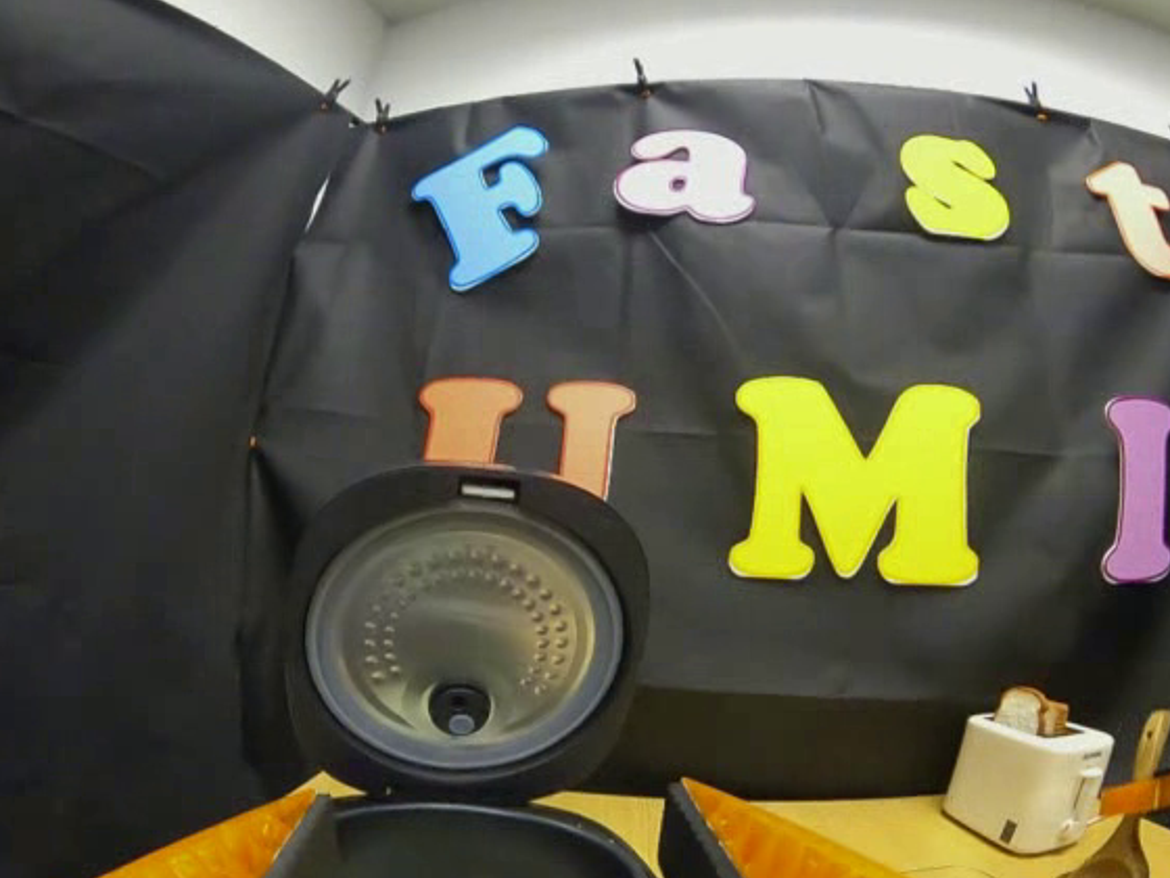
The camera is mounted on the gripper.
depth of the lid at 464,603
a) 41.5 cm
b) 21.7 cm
a) 41.5 cm
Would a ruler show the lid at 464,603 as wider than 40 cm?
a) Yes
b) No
b) No
